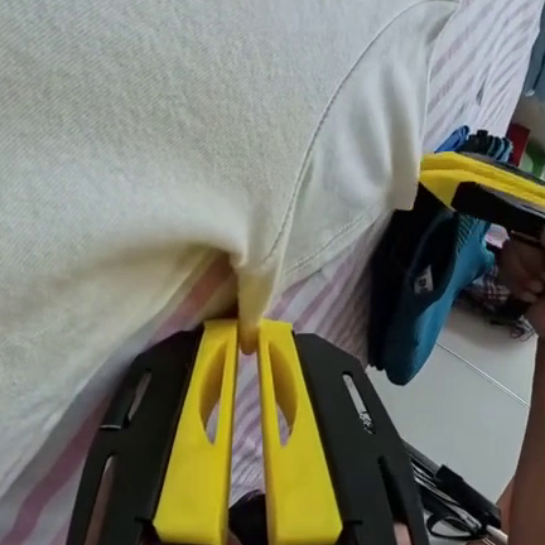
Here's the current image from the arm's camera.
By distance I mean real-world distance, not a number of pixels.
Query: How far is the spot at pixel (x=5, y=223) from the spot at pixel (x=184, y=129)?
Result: 5.7 cm
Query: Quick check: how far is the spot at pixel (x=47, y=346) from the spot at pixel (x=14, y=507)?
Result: 9.4 cm
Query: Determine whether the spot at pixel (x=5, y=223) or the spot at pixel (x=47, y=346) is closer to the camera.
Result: the spot at pixel (x=5, y=223)
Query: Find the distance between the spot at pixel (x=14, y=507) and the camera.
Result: 10.8 cm
